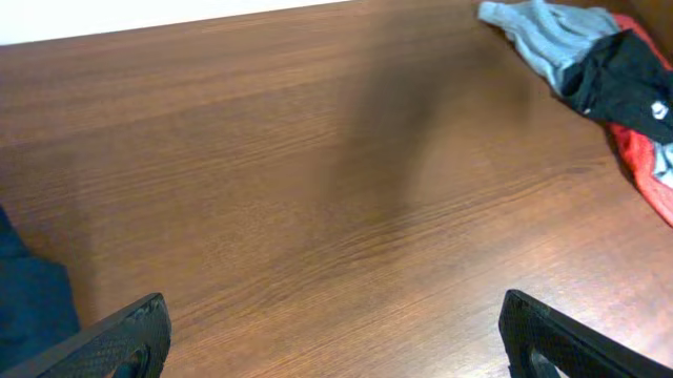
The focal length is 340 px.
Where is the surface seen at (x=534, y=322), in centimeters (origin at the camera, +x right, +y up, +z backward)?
(4.6, -3.1, -7.9)

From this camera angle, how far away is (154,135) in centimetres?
42.3

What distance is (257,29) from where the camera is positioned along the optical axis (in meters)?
0.516

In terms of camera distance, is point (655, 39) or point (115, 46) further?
point (655, 39)

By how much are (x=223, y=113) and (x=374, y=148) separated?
0.692 feet

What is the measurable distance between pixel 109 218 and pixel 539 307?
42.3 centimetres

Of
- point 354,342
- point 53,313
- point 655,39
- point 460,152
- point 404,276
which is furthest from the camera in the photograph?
point 655,39

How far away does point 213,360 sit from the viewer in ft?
1.142

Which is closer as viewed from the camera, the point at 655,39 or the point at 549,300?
the point at 549,300

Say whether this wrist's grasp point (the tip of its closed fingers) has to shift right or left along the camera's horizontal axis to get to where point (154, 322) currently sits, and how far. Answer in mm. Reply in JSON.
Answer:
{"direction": "left", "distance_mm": 46}

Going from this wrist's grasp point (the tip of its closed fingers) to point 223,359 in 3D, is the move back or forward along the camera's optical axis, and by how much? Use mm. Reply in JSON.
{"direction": "forward", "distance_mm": 255}

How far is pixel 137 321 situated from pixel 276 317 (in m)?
0.316

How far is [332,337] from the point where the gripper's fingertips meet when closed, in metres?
0.315

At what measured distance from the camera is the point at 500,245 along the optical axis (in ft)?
1.541

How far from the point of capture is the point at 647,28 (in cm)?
74.2

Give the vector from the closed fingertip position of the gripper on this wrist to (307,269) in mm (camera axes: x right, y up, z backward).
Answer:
(-35, -60, -307)

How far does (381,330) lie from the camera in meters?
0.395

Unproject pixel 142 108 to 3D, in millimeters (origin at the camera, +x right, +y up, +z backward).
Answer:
(-249, 103, -432)

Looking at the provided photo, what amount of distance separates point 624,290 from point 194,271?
58.6 cm

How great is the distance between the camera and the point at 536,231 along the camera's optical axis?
0.491 metres

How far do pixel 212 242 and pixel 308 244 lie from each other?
0.110m

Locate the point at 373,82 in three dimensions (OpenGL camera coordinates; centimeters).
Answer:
(5.6, 16.6, -52.7)

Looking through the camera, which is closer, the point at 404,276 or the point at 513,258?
the point at 404,276

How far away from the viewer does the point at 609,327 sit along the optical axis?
46.1cm

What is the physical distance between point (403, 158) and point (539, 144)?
248 millimetres

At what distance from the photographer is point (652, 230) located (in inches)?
21.26

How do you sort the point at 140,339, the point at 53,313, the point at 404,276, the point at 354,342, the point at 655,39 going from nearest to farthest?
the point at 140,339 < the point at 53,313 < the point at 354,342 < the point at 404,276 < the point at 655,39
